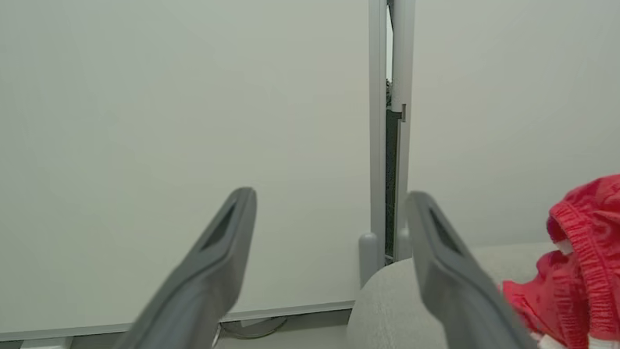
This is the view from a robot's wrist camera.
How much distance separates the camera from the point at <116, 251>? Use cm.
77.0 centimetres.
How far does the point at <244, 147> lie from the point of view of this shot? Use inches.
28.1 inches.
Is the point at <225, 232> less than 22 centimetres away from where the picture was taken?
Yes.
